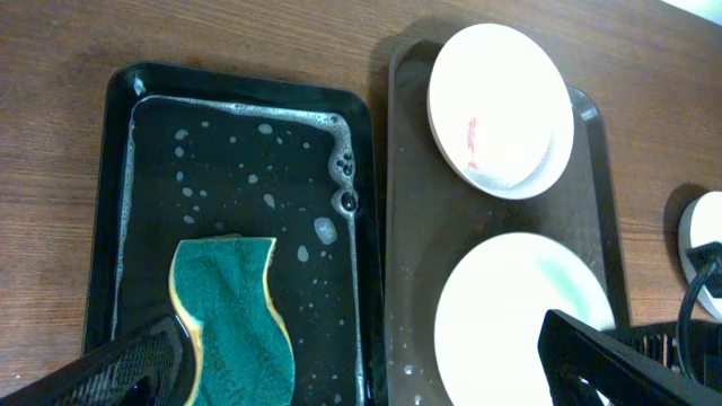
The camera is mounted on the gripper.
farther of the surface at (140, 74) and the surface at (178, 349) = the surface at (140, 74)
camera depth of the surface at (226, 213) = 11.1 in
true distance the surface at (140, 74) to the surface at (226, 213) = 4.7 in
the surface at (135, 109) depth from viewpoint = 10.9 in
camera range to the surface at (255, 250) = 10.7 in
depth to the surface at (47, 186) = 9.9 in
